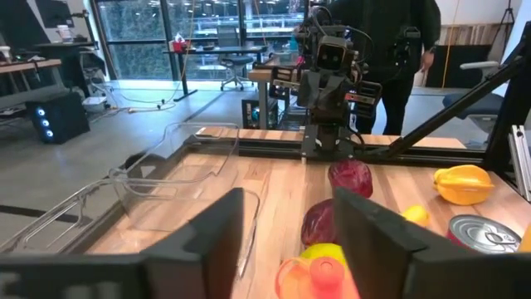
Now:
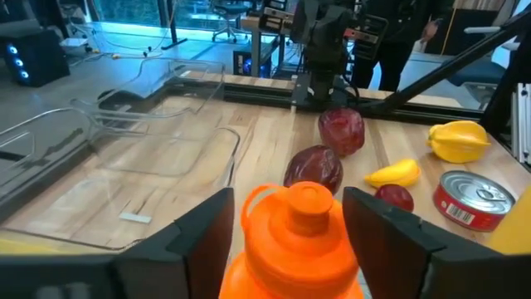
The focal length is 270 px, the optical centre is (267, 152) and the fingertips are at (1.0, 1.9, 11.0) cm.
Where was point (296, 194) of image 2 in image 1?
[316, 268]
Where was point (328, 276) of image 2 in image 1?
out of view
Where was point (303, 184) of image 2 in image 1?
[321, 259]
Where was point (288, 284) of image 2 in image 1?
out of view
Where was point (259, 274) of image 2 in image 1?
out of view
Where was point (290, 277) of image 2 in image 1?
out of view
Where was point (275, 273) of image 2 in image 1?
out of view
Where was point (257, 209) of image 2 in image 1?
[287, 278]
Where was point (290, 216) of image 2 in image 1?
[313, 285]
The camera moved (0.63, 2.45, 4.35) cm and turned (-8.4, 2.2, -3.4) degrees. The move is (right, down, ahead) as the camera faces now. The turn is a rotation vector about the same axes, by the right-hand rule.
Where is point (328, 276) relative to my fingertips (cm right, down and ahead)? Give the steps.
Match in image 1: out of view, so can't triangulate
Depth ~ 9.2 cm
Right of the camera = (x - centre x) * depth / focal length = (328 - 267) * 9.2 / 270 = 2.1 cm
Down from the camera = (y - centre y) * depth / focal length = (276 - 152) * 9.2 / 270 = 4.2 cm
Offset = (right, down, depth) - fingertips = (2.1, 4.2, 9.2) - (1.0, 1.9, 11.0) = (1.1, 2.3, -1.8) cm
Between the fingers? maybe
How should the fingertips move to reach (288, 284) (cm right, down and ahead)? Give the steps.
Match in image 1: out of view, so can't triangulate
Depth ~ 9.2 cm
Right of the camera = (x - centre x) * depth / focal length = (288 - 267) * 9.2 / 270 = 0.7 cm
Down from the camera = (y - centre y) * depth / focal length = (284 - 152) * 9.2 / 270 = 4.5 cm
Offset = (right, down, depth) - fingertips = (0.7, 4.5, 9.2) - (1.0, 1.9, 11.0) = (-0.3, 2.6, -1.8) cm
Between the fingers? no
